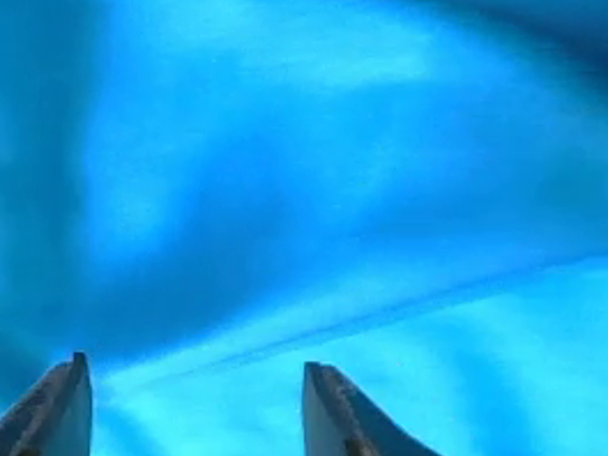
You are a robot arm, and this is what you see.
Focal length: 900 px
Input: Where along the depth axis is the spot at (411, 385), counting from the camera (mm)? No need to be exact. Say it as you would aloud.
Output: Two hundred twenty-four millimetres.
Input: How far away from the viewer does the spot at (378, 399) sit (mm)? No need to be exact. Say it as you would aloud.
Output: Two hundred thirty-one millimetres.
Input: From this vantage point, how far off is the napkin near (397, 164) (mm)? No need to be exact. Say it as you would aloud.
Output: One hundred eighty-nine millimetres.
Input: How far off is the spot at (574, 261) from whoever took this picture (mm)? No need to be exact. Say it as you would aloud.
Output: One hundred eighty-four millimetres.
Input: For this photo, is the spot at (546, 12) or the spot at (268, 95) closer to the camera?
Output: The spot at (546, 12).
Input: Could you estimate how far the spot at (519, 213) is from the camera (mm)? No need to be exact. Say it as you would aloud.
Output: One hundred eighty-two millimetres.
